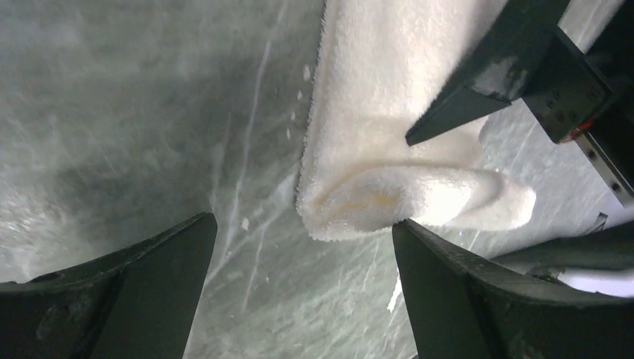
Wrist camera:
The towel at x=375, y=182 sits 4.1cm from the gripper's fingertips.
